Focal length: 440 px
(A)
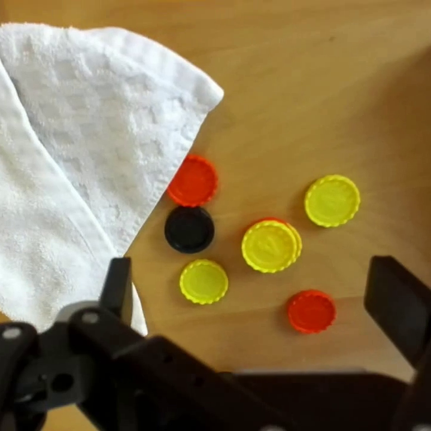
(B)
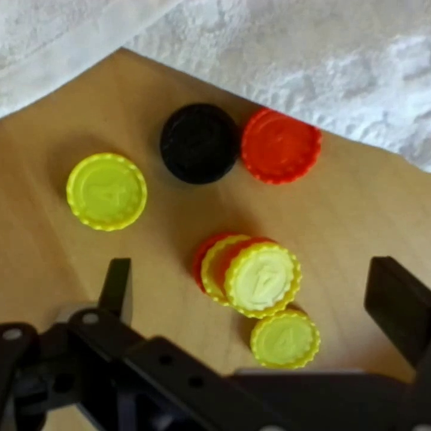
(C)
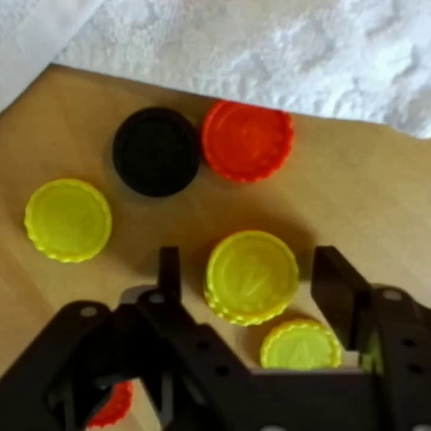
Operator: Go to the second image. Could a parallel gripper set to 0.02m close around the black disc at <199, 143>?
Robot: no
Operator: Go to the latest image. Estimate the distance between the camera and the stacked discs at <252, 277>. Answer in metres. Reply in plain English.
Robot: Close to 0.154m.
